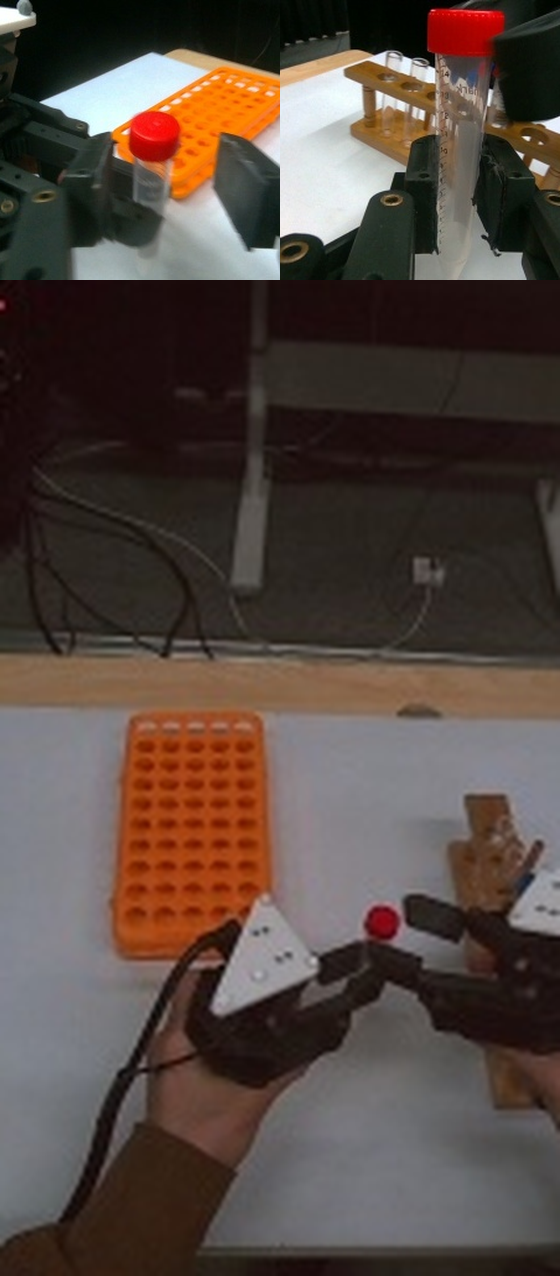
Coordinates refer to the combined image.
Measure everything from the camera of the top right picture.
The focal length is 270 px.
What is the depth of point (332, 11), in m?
2.214
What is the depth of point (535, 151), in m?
0.200
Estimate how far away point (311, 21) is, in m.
2.111
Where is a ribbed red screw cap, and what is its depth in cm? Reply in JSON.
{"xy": [466, 31], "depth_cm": 6.5}
